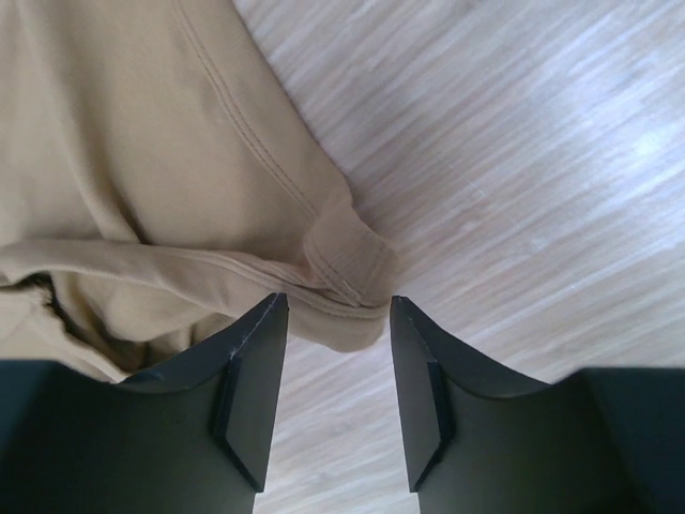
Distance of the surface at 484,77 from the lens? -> 14.5 cm.
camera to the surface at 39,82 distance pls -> 19.1 cm.
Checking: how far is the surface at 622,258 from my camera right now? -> 15.3 cm.
